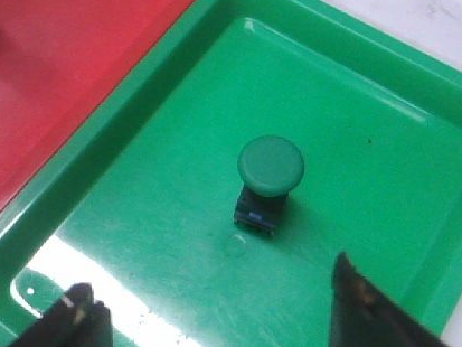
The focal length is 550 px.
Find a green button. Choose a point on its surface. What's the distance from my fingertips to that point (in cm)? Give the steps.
Where the fingertips would meet: at (221, 319), depth ≈ 11.7 cm
Green button: at (271, 163), depth ≈ 31.3 cm
Ahead = object depth − fingertip depth = 31.3 − 11.7 = 19.6 cm
Right of the fingertips ≈ 3.4 cm
Down from the fingertips ≈ -3.4 cm
Distance = √(ahead² + right² + down²) = √(19.6² + 3.4² + (-3.4)²) = 20.2 cm
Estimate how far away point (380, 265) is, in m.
0.36
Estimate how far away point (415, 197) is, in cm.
38.5
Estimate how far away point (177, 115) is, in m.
0.41
